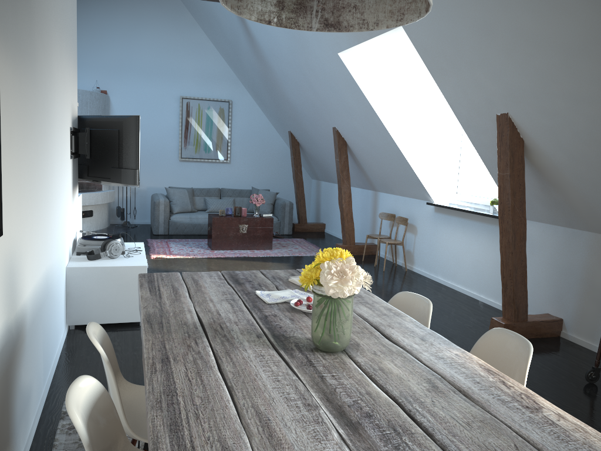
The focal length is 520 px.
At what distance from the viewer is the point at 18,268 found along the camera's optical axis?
227cm

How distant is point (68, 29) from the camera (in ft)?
13.6

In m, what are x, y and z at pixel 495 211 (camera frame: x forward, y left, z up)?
(5.33, -1.99, 0.15)

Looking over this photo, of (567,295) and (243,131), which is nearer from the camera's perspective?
(567,295)

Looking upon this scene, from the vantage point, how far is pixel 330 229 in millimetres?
9765

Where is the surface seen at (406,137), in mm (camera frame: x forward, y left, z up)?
(6188, -1260, 1050)

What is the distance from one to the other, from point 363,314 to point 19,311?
152cm

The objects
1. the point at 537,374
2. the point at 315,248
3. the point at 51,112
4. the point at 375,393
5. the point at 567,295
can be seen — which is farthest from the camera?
the point at 315,248

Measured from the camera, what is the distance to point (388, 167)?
22.6ft

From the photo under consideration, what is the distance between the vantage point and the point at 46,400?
2977mm

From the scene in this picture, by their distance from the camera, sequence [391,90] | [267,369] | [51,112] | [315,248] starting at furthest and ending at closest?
[315,248] → [391,90] → [51,112] → [267,369]

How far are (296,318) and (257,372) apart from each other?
57 cm

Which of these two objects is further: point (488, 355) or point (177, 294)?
point (177, 294)

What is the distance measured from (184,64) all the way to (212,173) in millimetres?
2074

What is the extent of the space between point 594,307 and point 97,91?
317 inches

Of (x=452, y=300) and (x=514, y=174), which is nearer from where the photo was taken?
(x=514, y=174)

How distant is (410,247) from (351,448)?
19.4 feet

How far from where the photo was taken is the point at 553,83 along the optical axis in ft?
11.4

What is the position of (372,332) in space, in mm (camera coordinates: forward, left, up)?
(2067, -286, -423)

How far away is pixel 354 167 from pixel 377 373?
653 centimetres

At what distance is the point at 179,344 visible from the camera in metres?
1.83

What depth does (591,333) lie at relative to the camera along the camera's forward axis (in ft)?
14.0

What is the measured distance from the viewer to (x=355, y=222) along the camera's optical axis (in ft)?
28.4
